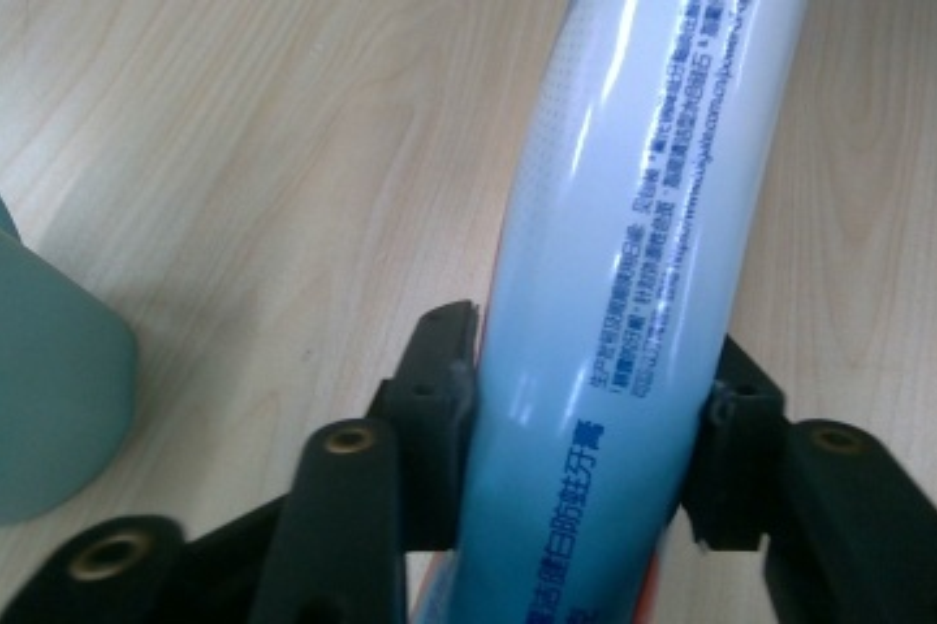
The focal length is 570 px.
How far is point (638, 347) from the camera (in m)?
0.076
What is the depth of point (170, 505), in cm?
16.1
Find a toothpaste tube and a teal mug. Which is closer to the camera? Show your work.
Toothpaste tube: at (638, 175), depth ~ 7.4 cm
Teal mug: at (45, 344), depth ~ 13.6 cm
Compare the depths: 7.4 < 13.6
Closer to the camera: toothpaste tube
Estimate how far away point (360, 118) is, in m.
0.210
